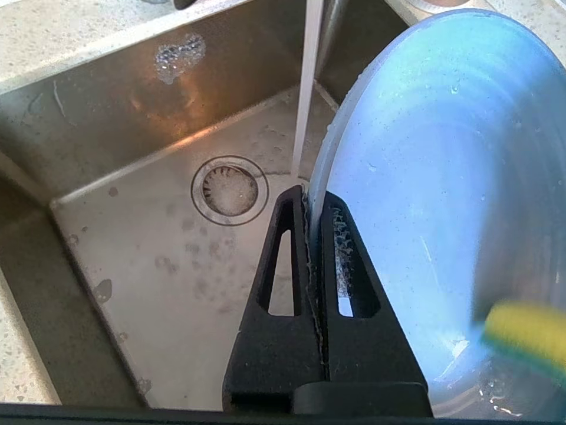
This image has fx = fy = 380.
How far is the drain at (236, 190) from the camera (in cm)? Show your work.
Actual size ≈ 11.4 cm
Edges: (191, 190), (267, 190)
Size in pixels = 267 - 191 = 76 px
Distance = focal length × actual size / size in pixels = 380 × 11.4 / 76 = 57.0 cm
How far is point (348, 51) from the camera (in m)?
0.573
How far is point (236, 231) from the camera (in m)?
0.559
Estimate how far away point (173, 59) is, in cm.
45.6
